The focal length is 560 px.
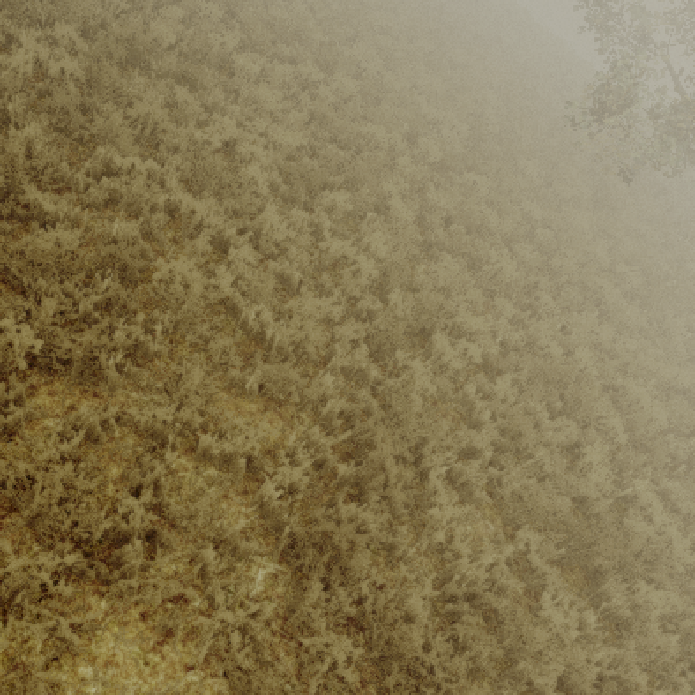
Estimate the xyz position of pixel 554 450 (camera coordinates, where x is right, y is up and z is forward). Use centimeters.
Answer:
(250, -118, 711)

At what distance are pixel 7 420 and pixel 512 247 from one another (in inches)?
350

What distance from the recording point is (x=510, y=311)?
932cm

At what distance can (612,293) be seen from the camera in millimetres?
10714

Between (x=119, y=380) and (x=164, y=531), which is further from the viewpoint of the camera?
(x=119, y=380)

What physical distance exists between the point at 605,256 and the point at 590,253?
57 cm

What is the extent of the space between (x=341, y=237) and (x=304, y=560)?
4.45 m

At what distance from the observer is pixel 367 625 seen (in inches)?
200

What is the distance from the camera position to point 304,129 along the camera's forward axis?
9232mm

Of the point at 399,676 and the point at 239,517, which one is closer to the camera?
the point at 399,676

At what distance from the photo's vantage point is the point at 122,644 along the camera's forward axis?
13.5 feet

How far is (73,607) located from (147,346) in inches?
83.8

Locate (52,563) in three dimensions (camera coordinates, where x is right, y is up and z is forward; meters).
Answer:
(-1.81, -1.28, 3.69)

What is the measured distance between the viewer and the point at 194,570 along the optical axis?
4168 millimetres

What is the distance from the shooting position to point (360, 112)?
1071 cm

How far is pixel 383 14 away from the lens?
1571 cm

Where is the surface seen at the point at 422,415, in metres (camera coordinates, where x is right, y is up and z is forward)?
(0.83, -0.69, 6.42)

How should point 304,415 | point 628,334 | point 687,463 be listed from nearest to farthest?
point 304,415 < point 687,463 < point 628,334

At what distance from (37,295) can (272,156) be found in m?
4.38

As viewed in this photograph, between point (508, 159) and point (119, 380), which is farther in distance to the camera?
point (508, 159)

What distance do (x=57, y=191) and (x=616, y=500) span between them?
25.5ft

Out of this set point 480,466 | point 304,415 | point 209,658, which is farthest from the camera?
point 480,466

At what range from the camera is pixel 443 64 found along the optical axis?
50.2 ft
